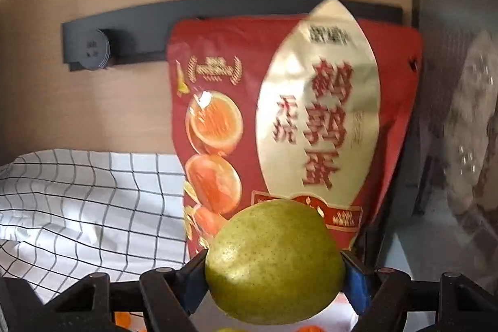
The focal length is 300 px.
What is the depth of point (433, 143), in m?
0.31
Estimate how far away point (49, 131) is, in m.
0.44
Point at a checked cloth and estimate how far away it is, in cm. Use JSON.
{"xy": [67, 202], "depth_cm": 43.4}
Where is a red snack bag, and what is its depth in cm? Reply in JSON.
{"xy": [294, 121], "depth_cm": 28.5}
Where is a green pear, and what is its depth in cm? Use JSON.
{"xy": [274, 262], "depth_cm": 10.4}
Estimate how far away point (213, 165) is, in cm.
33.3
